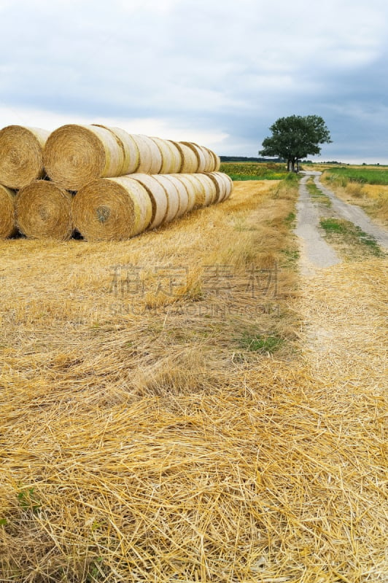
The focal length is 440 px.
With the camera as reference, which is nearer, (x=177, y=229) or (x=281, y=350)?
(x=281, y=350)

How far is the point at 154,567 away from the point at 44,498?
711 mm

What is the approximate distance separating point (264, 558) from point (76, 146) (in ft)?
29.7

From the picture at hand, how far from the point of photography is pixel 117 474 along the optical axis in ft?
8.30

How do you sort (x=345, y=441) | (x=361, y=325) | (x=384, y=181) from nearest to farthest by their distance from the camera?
(x=345, y=441), (x=361, y=325), (x=384, y=181)

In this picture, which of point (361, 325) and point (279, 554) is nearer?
point (279, 554)

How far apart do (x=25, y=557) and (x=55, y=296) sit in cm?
397

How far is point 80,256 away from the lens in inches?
324

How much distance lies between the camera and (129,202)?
9320 mm

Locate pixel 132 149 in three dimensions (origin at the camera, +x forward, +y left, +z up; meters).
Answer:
(10.74, 1.51, 3.47)

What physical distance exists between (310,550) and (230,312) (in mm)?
3256

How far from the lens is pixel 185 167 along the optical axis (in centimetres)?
1559

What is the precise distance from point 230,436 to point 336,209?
637 inches

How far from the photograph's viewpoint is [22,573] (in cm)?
193

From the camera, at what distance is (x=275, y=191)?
80.1 ft

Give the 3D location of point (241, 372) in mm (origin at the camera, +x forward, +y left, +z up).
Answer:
(3750, -402, -689)

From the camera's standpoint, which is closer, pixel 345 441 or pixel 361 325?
pixel 345 441

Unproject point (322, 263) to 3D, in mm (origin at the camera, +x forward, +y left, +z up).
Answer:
(8188, -2402, 524)

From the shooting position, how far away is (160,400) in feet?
10.9

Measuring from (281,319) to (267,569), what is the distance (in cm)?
325

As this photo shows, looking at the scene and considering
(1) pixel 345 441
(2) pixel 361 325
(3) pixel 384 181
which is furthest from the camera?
(3) pixel 384 181

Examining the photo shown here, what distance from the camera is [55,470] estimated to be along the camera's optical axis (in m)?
2.53

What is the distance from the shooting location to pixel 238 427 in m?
3.01
